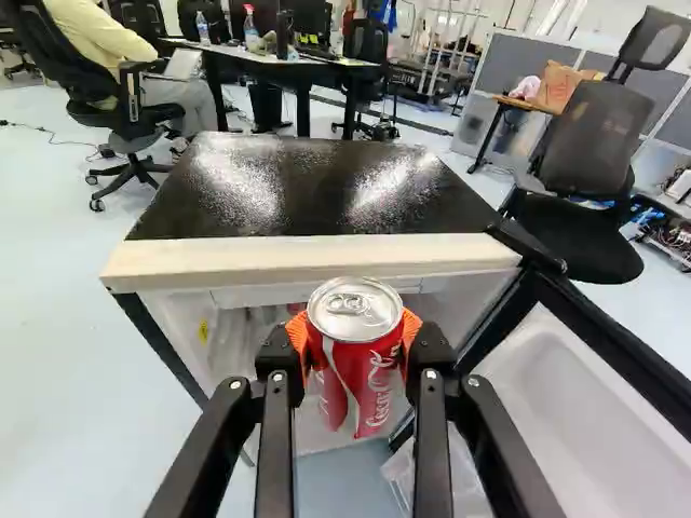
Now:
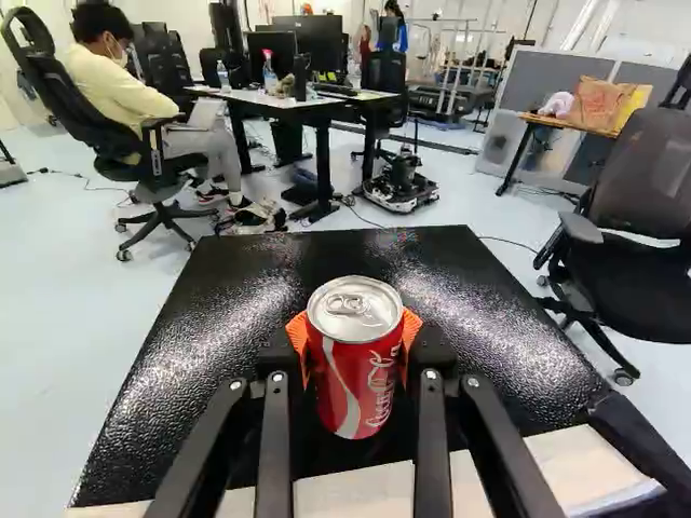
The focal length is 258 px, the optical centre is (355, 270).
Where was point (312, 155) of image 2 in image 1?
[292, 123]
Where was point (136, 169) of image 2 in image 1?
[111, 116]
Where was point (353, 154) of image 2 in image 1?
[333, 125]
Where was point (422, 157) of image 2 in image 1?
[400, 130]
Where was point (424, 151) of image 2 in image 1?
[403, 128]
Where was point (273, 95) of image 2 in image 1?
[254, 52]
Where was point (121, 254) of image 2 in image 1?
[94, 203]
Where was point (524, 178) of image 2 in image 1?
[493, 159]
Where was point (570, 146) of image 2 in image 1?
[536, 129]
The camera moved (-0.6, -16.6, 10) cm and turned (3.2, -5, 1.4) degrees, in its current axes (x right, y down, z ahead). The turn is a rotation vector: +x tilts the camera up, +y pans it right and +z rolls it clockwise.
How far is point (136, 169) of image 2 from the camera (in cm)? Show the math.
Same point in image 1: (111, 116)
Lens distortion: too large to triangulate
Estimated depth ≈ 129.2 cm
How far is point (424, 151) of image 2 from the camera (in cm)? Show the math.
Same point in image 1: (403, 128)
Lens distortion: small
With the camera's turn undone = (403, 128) rotated by (-3.2, 5, -1.4) degrees = (422, 142)
Disparity in y = 142 − 151 = -9 px, too small to triangulate
Estimated depth ≈ 376.5 cm
